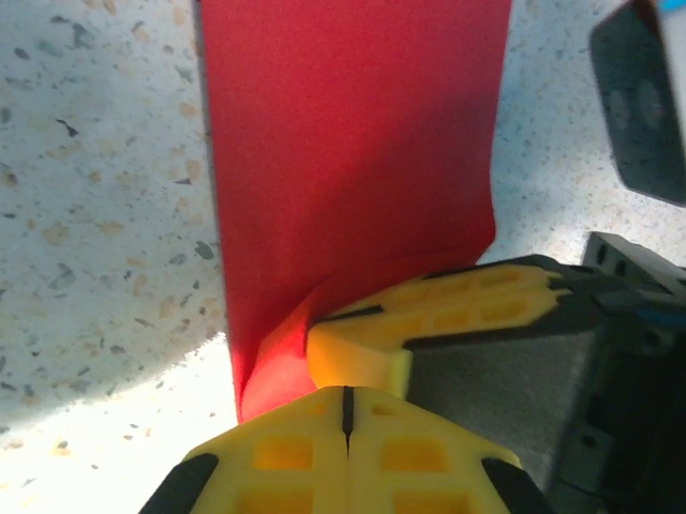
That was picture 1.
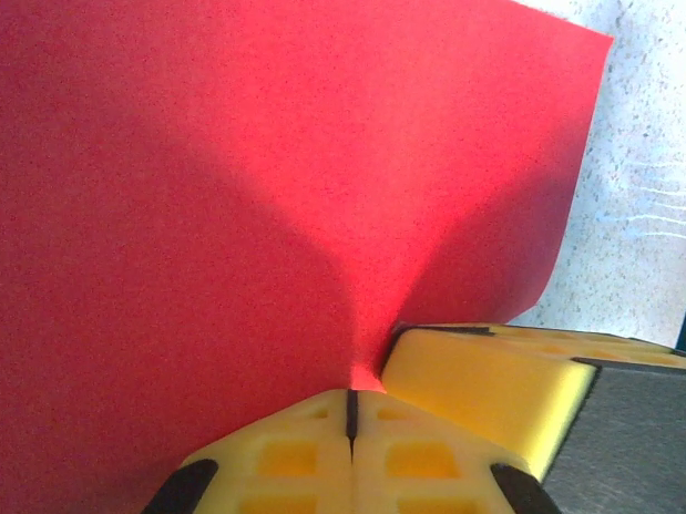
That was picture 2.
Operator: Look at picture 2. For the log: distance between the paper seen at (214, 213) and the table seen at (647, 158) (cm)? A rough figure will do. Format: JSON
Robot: {"result_cm": 26}
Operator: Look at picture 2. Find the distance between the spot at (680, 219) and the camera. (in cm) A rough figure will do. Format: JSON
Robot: {"result_cm": 34}
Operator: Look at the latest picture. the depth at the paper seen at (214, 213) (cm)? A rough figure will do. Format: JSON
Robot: {"result_cm": 7}
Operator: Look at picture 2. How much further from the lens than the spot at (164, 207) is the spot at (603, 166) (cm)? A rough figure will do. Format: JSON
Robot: {"result_cm": 13}
